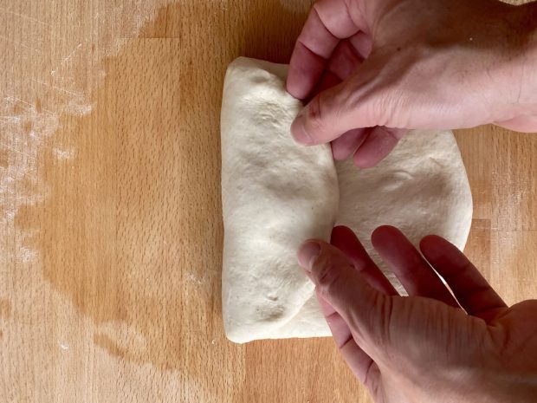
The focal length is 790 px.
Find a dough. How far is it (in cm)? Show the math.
Pixel: (312, 201)
Endpoints: (226, 232), (457, 154)
Size in pixels = sqrt((457 - 226)^2 + (232 - 154)^2) = 244 px
Physical size ≈ 17.5 cm
Distance = focal length * physical size / size in pixels = 790 * 17.5 / 244 = 56.7 cm
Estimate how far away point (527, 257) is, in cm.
63.8
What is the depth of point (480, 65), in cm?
50.0
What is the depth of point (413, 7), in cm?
50.8
